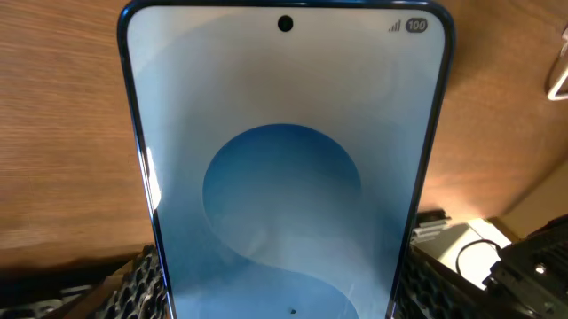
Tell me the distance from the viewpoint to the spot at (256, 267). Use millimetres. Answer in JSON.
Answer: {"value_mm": 90}
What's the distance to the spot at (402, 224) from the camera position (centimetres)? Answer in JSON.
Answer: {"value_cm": 8.4}
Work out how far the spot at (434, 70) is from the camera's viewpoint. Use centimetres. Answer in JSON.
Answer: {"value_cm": 6.7}
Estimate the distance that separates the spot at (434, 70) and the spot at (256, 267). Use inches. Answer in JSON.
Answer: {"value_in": 2.9}
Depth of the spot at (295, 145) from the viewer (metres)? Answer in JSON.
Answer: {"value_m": 0.075}
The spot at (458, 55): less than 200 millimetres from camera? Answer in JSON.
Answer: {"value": false}
